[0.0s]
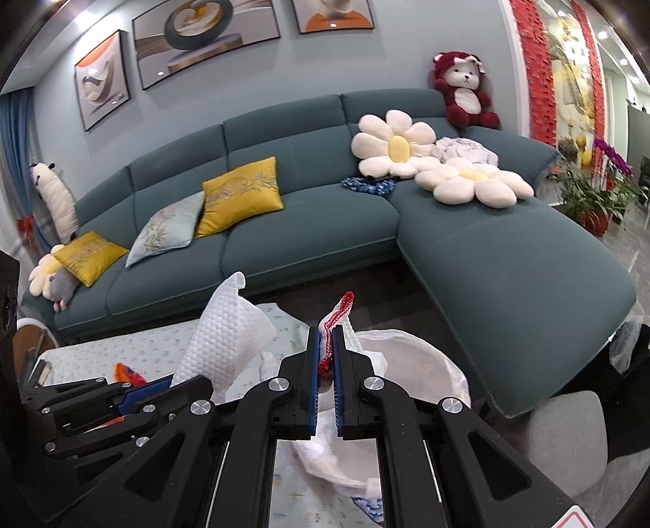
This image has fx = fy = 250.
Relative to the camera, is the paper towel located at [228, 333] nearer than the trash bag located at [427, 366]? Yes.
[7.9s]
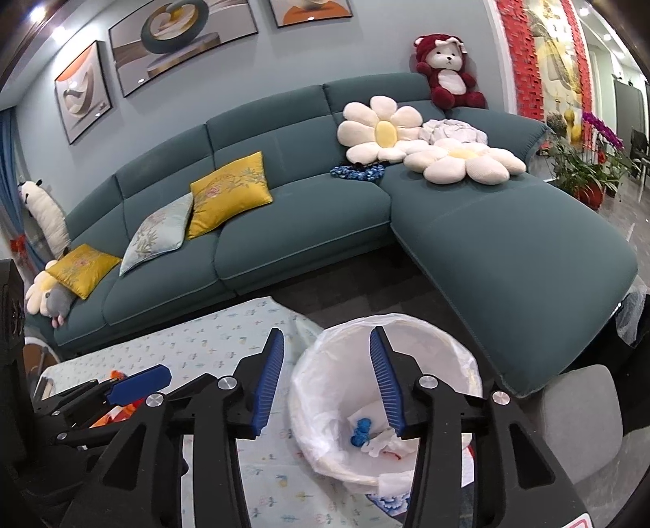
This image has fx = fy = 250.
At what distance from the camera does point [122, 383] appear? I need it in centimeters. Approximately 12.1 centimetres.
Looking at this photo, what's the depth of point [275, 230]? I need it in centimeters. Approximately 88.7 centimetres.
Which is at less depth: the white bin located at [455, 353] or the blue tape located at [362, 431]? The white bin.
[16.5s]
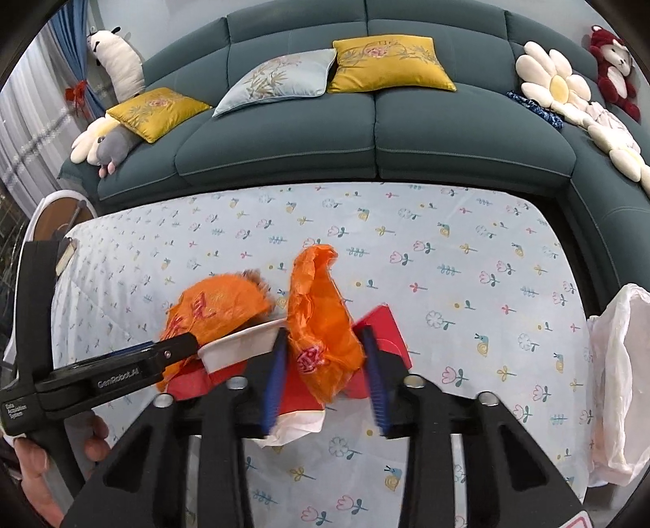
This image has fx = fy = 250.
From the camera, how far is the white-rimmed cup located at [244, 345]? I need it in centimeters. Approximately 15.9 centimetres.
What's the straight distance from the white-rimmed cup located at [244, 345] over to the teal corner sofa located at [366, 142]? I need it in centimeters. Approximately 63.9 centimetres.
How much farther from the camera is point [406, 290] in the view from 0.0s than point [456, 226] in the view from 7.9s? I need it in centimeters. 51.4 centimetres.
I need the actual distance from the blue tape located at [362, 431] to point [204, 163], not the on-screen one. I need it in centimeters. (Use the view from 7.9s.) Approximately 146.5 centimetres.
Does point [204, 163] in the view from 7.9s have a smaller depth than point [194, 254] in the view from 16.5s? No.
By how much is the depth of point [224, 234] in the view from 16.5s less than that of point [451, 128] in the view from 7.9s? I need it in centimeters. 78.0 centimetres.
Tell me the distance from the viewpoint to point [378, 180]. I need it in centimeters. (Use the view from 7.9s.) Approximately 102.0 centimetres.
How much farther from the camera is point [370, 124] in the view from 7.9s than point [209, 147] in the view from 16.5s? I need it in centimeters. 47.8 centimetres.
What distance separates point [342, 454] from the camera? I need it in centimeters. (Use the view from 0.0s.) Approximately 31.5 centimetres.
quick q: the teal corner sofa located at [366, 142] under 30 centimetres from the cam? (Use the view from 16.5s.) No.
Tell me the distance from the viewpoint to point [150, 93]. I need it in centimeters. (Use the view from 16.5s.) Approximately 80.5 centimetres.
